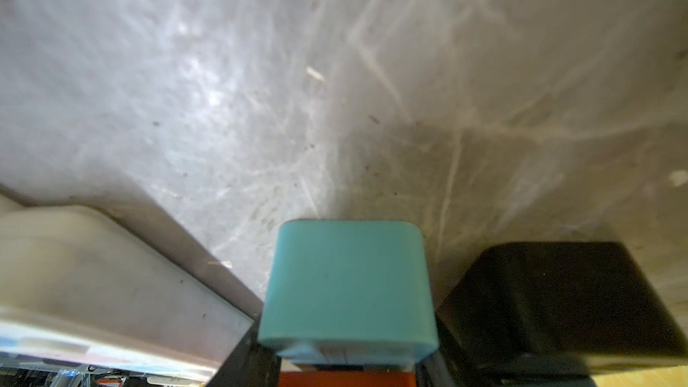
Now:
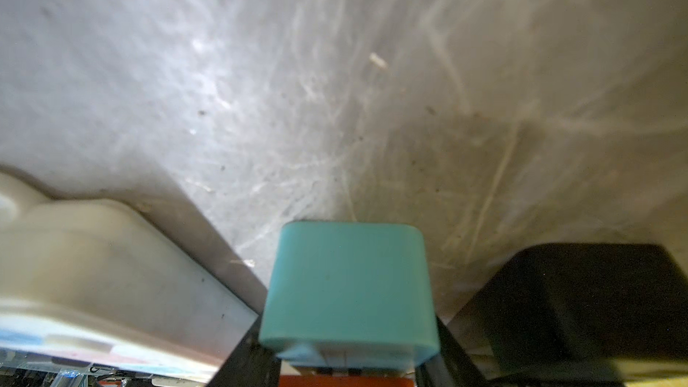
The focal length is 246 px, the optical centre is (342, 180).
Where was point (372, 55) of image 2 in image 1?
[308, 69]
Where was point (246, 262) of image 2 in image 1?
[223, 263]
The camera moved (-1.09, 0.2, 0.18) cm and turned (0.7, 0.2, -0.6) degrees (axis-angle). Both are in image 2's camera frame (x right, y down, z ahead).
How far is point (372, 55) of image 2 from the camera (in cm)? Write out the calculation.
Same point in image 1: (308, 69)
Lens distortion: small, but non-square pixels can throw off triangulation
Estimated depth ~ 4.1 cm
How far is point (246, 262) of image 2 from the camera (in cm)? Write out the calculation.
Same point in image 1: (223, 263)
Lens distortion: small
Corrected for the turn = (223, 263) rotated by (-0.7, -0.2, 0.6) degrees = (221, 265)
Shift in x = 221 - 246 = -25 px
Pixels from centre = 221 - 342 = -121 px
Depth = (focal length * move right - pixels from centre * move ahead) / shift = (246 * (-1.09) - (-121) * 0.18) / (-25) = (-268.14 - (-21.78)) / (-25) = -246.36 / (-25) = 9.9 cm
